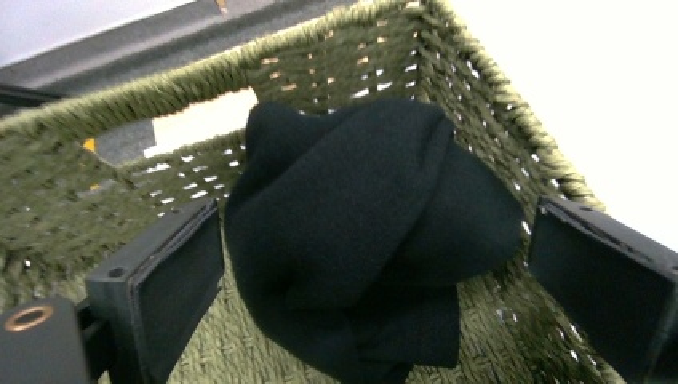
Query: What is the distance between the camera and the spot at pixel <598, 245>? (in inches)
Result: 2.7 inches
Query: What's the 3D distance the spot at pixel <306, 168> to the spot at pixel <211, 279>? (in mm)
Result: 45 millimeters
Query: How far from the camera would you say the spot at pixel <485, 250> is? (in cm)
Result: 11.5 centimeters
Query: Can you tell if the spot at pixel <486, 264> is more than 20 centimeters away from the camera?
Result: no
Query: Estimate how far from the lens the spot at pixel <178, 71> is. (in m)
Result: 0.137 meters
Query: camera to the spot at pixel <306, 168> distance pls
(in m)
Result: 0.113 meters
